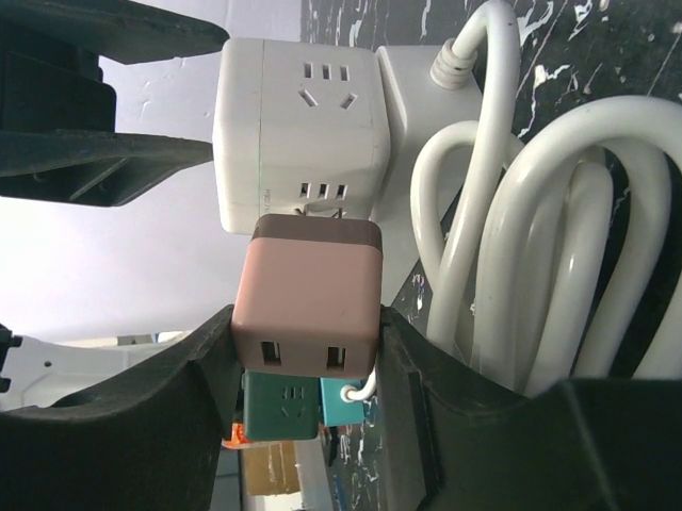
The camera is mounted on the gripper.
| pixel (450,141) camera range | 4.4 in |
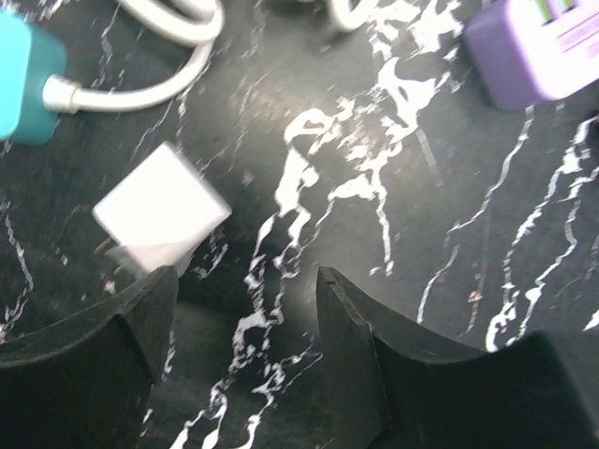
| pixel (29,218) camera range | 7.2 in |
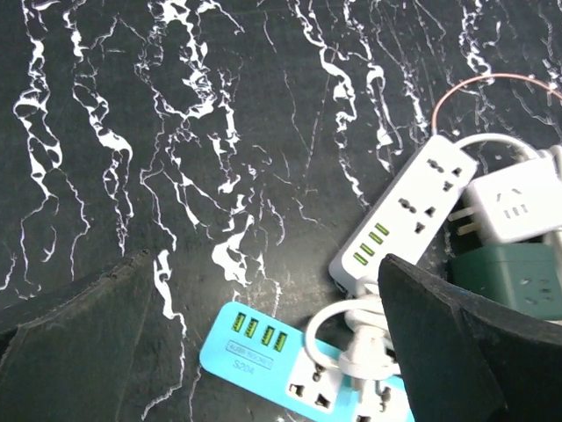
| pixel (73,340) camera range | 3.5 in |
